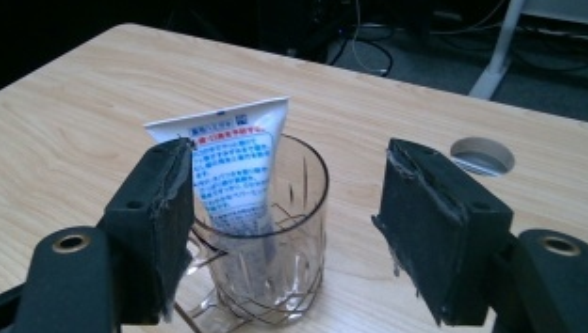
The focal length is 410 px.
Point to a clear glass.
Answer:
[266, 243]

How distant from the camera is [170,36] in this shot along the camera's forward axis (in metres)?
0.575

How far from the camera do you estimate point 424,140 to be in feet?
1.255

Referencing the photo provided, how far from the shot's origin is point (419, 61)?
5.622ft

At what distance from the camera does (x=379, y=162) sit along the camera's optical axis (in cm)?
36.5

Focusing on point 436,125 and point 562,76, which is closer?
point 436,125

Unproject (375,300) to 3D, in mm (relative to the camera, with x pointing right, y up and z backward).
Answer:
(52, -86, -272)

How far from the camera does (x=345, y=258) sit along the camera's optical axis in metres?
0.296

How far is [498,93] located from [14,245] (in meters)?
1.586

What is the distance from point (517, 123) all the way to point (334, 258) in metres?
0.227

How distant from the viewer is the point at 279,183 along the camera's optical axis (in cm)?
25.2

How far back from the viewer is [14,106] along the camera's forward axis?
464 millimetres

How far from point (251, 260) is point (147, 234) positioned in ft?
0.451

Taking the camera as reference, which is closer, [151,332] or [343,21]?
[151,332]

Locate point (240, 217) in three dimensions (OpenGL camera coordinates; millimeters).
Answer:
(-25, -24, -191)

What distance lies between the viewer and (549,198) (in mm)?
328

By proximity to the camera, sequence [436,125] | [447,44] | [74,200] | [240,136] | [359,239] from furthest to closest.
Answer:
[447,44] → [436,125] → [74,200] → [359,239] → [240,136]

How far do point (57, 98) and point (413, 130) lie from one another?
40.8 cm
